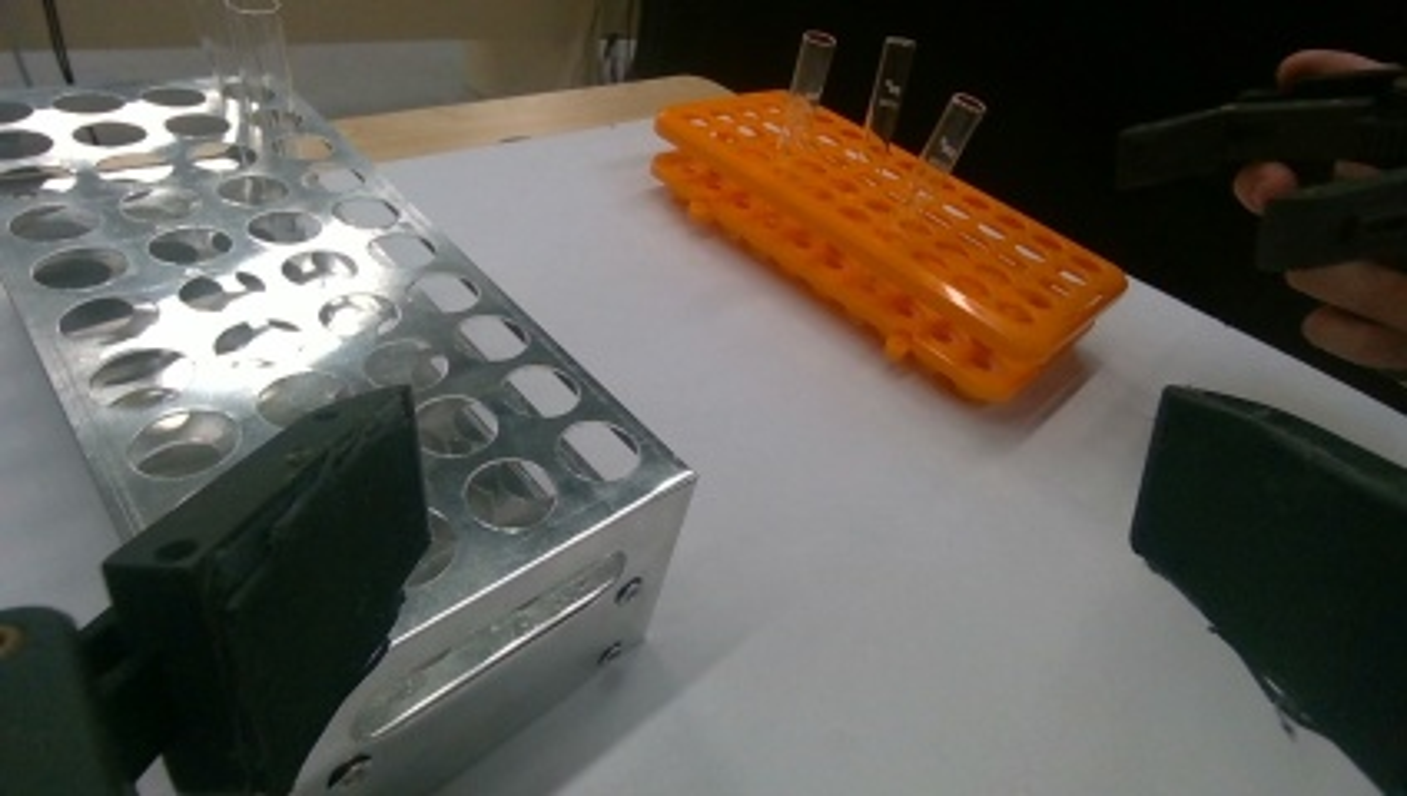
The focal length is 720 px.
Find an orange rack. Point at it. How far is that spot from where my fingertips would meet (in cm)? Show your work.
Where the fingertips would meet: at (768, 438), depth: about 11.2 cm
Orange rack: at (973, 290), depth: about 32.2 cm
Forward = object depth - fingertip depth = 32.2 - 11.2 = 21.0 cm
Right of the fingertips: about 11.2 cm
Down from the fingertips: about -5.4 cm
Straight-line distance = sqrt(forward^2 + right^2 + down^2) = sqrt(21.0^2 + 11.2^2 + (-5.4)^2) = 24.4 cm
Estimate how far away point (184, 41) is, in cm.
125.1
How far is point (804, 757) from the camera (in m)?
0.195
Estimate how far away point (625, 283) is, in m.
0.351
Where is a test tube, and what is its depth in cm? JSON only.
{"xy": [817, 41], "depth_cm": 32.2}
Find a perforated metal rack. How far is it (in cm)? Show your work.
Position in the image: (237, 286)
Opposite edges: (114, 516), (470, 262)
Size in pixels = sqrt((470 - 114)^2 + (516 - 262)^2) = 437 px
Physical size: about 10.7 cm
Depth = focal length * physical size / size in pixels = 720 * 10.7 / 437 = 17.6 cm
